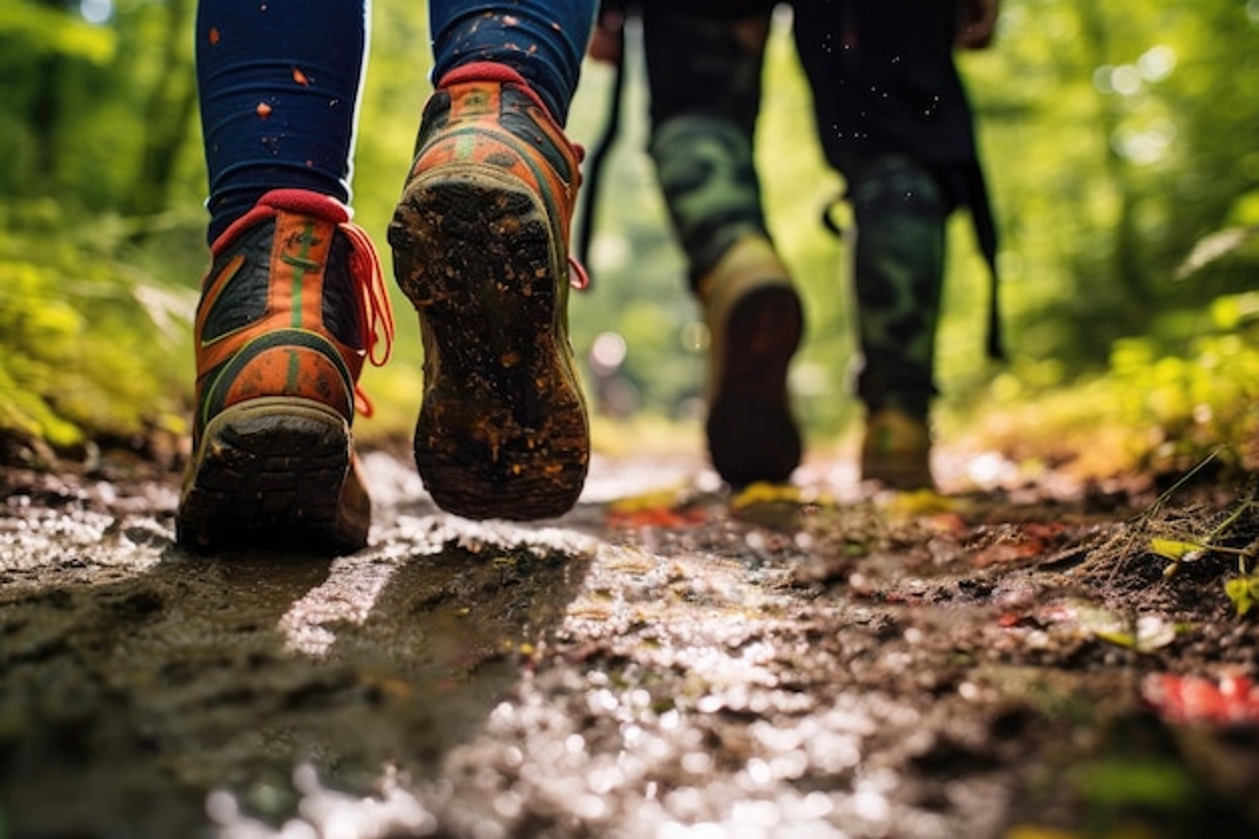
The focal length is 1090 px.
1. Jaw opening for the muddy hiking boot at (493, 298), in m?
About 0.095 meters.
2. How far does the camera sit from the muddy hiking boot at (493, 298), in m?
About 0.658 meters.
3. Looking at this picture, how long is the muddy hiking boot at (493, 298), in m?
About 0.280 meters.
